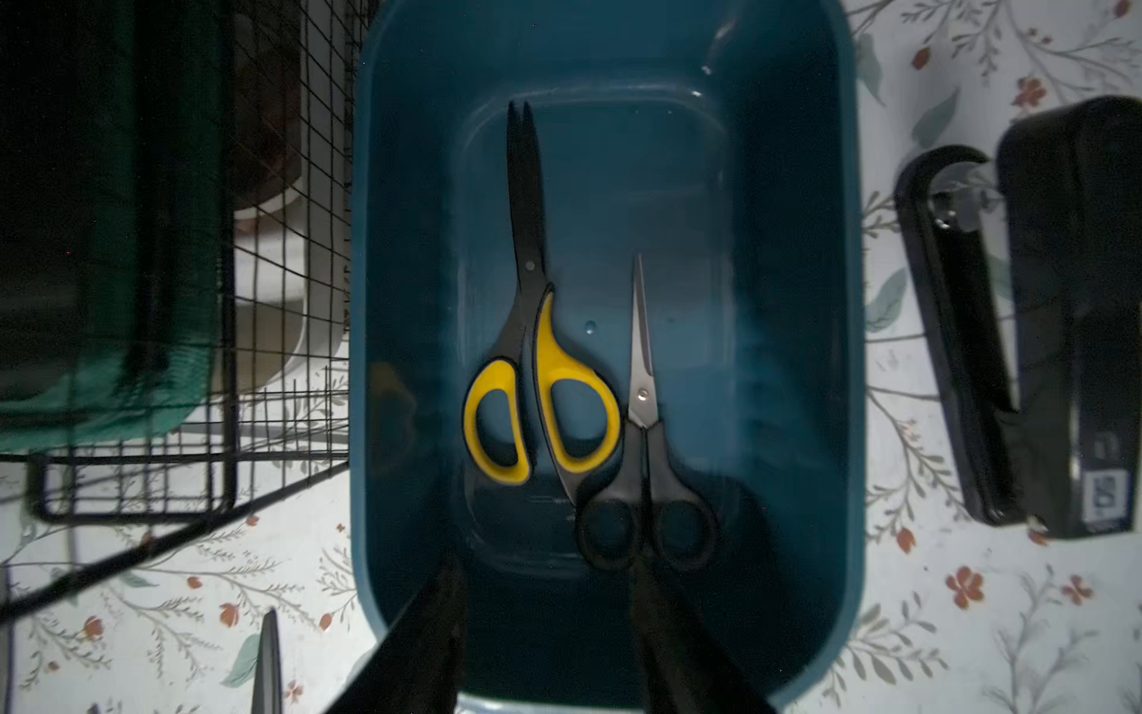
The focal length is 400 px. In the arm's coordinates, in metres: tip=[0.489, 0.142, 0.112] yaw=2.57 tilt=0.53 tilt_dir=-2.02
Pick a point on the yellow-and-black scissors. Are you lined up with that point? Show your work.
Yellow-and-black scissors: pixel (537, 370)
Where the gripper would land: (581, 482)
Gap right in the picture ≈ -0.021 m
Gap up in the picture ≈ 0.049 m
Picture right, in the arm's axes = (cos(yaw), sin(yaw)) = (cos(2.57), sin(2.57)) = (-0.841, 0.541)
Picture up, in the arm's axes = (-sin(yaw), cos(yaw)) = (-0.541, -0.841)
Move = gap right · picture right + gap up · picture up = -0.021 · (-0.841, 0.541) + 0.049 · (-0.541, -0.841) = (-0.009, -0.053) m
Target = tip + move = (0.489, 0.142) + (-0.009, -0.053) = (0.480, 0.089) m
Distance to move = √((-0.009)² + (-0.053)²) = 0.054 m
Lined up (within 0.02 m)? 0.054 ≥ 0.02, so no
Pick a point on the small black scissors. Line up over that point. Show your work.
Small black scissors: pixel (642, 469)
Where the gripper would land: (581, 482)
Gap right in the picture ≈ 0.028 m
Gap up in the picture ≈ 0.006 m
Picture right, in the arm's axes = (cos(yaw), sin(yaw)) = (cos(2.57), sin(2.57)) = (-0.841, 0.541)
Picture up, in the arm's axes = (-sin(yaw), cos(yaw)) = (-0.541, -0.841)
Move = gap right · picture right + gap up · picture up = 0.028 · (-0.841, 0.541) + 0.006 · (-0.541, -0.841) = (-0.027, 0.010) m
Target = tip + move = (0.489, 0.142) + (-0.027, 0.010) = (0.462, 0.152) m
Distance to move = √((-0.027)² + 0.010²) = 0.029 m
Lined up before the move (within 0.02 m)? 0.029 ≥ 0.02, so no
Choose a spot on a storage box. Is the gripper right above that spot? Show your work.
Storage box: pixel (796, 309)
Where the gripper would land: (581, 482)
Gap right in the picture ≈ 0.083 m
Gap up in the picture ≈ 0.070 m
Picture right, in the arm's axes = (cos(yaw), sin(yaw)) = (cos(2.57), sin(2.57)) = (-0.841, 0.541)
Picture up, in the arm's axes = (-sin(yaw), cos(yaw)) = (-0.541, -0.841)
Move = gap right · picture right + gap up · picture up = 0.083 · (-0.841, 0.541) + 0.070 · (-0.541, -0.841) = (-0.108, -0.014) m
Target = tip + move = (0.489, 0.142) + (-0.108, -0.014) = (0.381, 0.128) m
Distance to move = √((-0.108)² + (-0.014)²) = 0.109 m
Lined up (within 0.02 m)? 0.109 ≥ 0.02, so no
